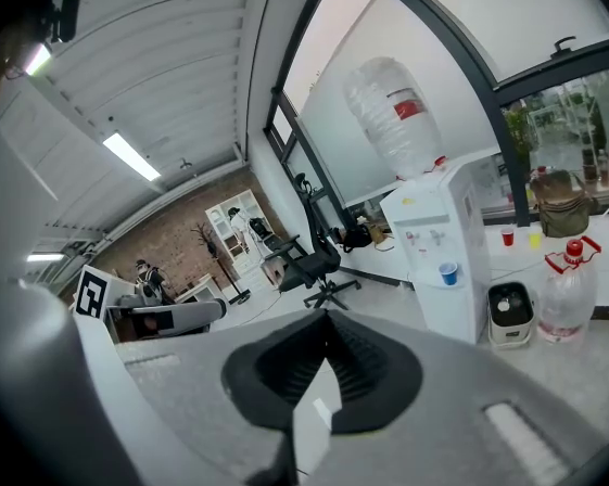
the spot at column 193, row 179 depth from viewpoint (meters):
2.94
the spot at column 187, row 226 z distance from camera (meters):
3.09
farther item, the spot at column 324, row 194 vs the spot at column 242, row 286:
spot at column 242, row 286
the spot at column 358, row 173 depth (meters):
1.46
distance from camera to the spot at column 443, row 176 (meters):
0.40
